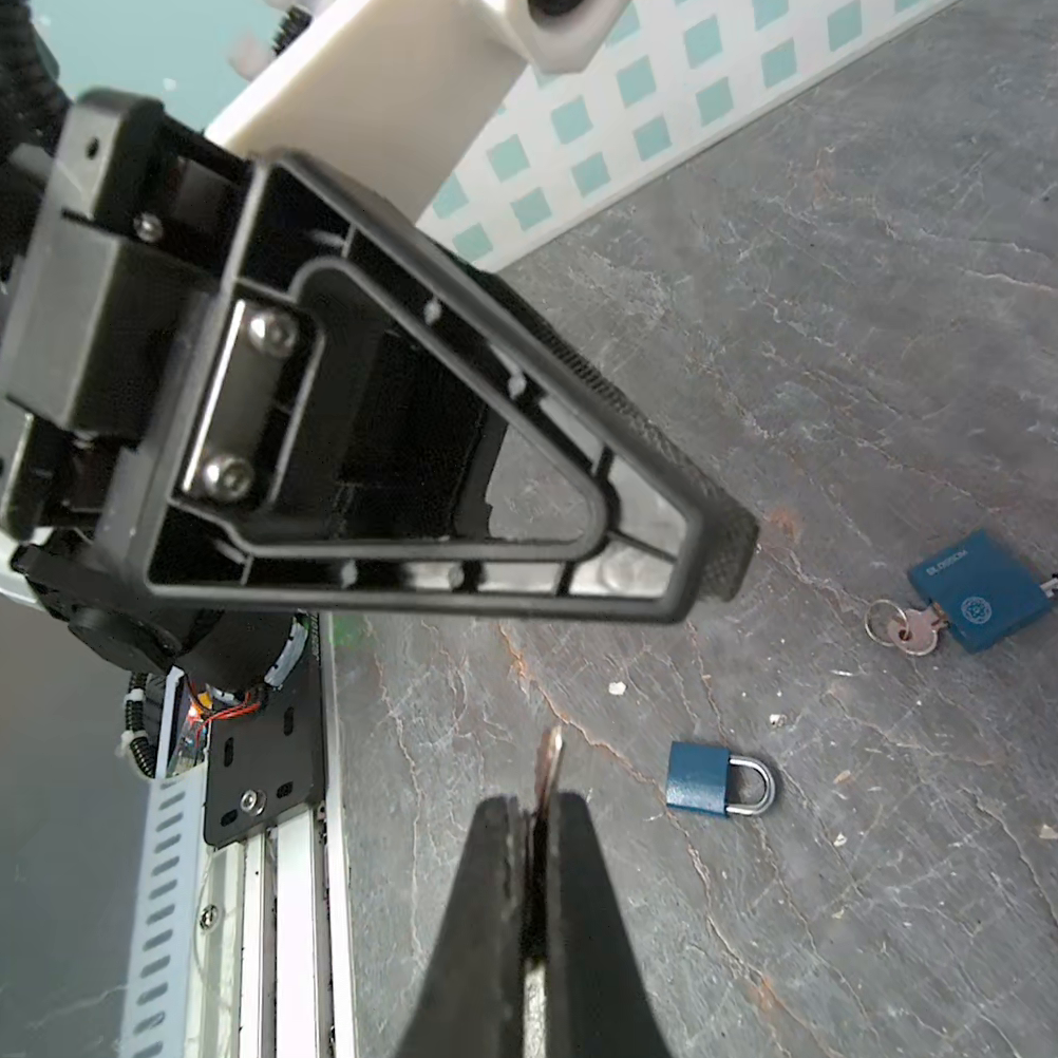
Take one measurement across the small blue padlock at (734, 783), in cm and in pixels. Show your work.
Actual span: about 4.4 cm
Edge pixels: (668, 774), (777, 789)
Apparent span = sqrt((777 - 668)^2 + (789 - 774)^2) = 110 px
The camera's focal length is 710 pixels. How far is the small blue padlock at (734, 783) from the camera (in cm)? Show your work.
Distance from the camera = focal length * actual span / apparent span = 710 * 4.4 / 110 = 28.4 cm
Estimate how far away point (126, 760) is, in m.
0.436
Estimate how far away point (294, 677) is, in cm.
41.1
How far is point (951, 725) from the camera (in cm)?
27.5
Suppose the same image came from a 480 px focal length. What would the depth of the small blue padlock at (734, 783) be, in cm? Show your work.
Distance from the camera = focal length * actual span / apparent span = 480 * 4.4 / 110 = 19.2 cm
